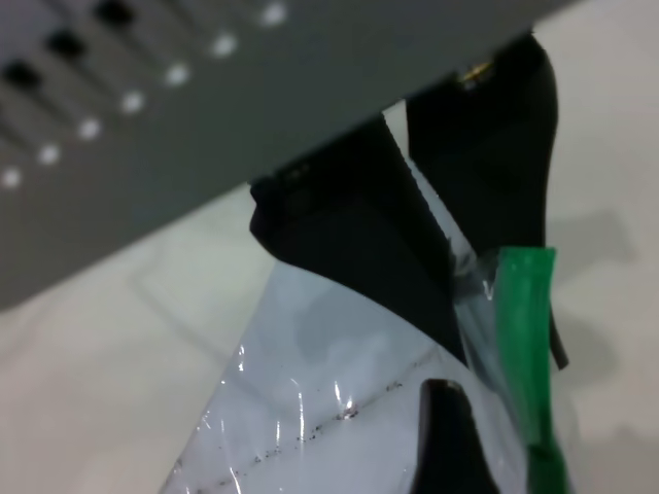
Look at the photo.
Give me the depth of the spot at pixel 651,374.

26.3 centimetres

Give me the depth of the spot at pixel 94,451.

32.1 centimetres

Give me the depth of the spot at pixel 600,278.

28.1 centimetres

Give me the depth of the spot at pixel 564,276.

28.5 centimetres

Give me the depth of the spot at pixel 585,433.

26.3 centimetres

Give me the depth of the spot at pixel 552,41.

32.5 centimetres

